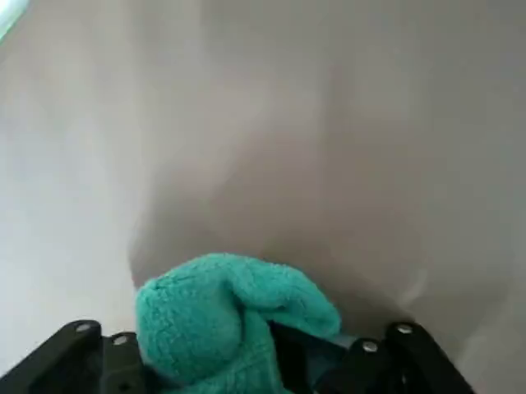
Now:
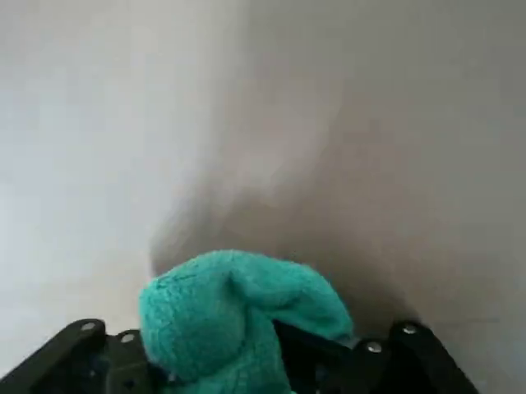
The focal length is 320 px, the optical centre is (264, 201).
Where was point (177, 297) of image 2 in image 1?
moved
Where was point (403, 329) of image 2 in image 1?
on the gripper
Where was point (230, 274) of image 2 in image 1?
moved
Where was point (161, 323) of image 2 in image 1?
moved
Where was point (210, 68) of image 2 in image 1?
out of view
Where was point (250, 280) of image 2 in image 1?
moved
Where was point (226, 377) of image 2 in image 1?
moved
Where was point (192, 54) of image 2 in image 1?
out of view
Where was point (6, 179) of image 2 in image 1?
[153, 170]
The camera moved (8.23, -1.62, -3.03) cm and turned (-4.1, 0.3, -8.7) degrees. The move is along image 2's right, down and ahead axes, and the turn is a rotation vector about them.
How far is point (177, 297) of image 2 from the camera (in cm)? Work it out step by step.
Match in image 1: it moved, so can't triangulate
Depth ≈ 9.9 cm
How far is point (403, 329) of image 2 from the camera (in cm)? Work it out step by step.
Match in image 1: it moves with the camera, so can't triangulate
Depth ≈ 11.1 cm
